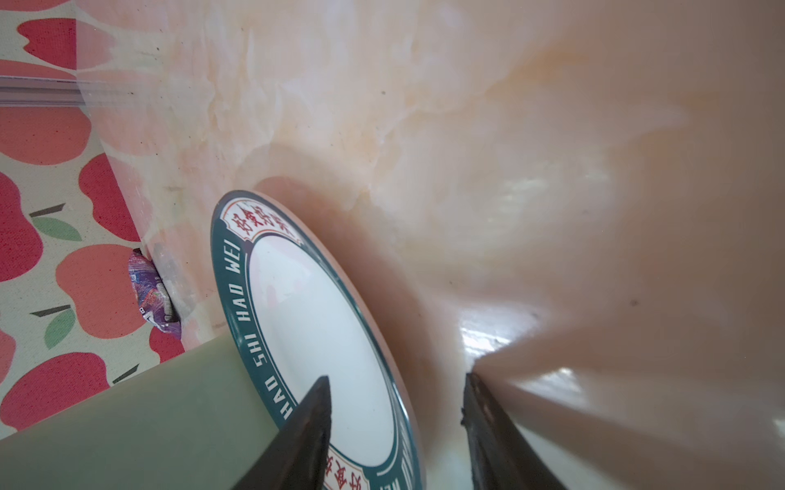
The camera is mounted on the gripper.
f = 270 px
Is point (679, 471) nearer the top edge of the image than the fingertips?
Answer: No.
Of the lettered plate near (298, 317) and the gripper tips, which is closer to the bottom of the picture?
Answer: The gripper tips are nearer the bottom of the picture than the lettered plate near (298, 317).
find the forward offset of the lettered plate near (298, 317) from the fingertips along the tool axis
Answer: Estimated 60 mm.
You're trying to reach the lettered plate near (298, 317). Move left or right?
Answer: I'd say left.
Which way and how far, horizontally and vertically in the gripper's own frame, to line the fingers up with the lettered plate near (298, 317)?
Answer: Move the gripper 56 mm to the left and 22 mm down.
